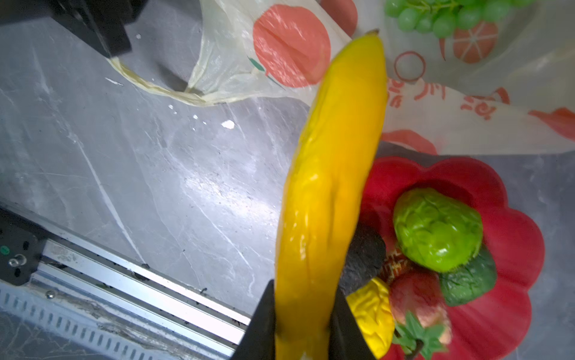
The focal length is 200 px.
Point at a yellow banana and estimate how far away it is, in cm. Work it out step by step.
Position in the image: (336, 174)
Endpoints: (284, 186), (360, 204)
Span in the image = sqrt((360 - 284)^2 + (204 - 186)^2) = 78 px
Actual span: about 2.8 cm
Distance from the camera = focal length * actual span / span in the image = 200 * 2.8 / 78 = 7.2 cm
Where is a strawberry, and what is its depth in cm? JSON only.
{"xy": [416, 295], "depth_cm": 16.7}
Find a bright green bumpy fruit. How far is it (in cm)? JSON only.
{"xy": [437, 229], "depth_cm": 16.8}
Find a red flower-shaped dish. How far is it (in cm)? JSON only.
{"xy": [503, 218], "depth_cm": 19.4}
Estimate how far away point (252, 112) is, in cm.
22.0
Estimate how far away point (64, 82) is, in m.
0.215
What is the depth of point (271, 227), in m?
0.242
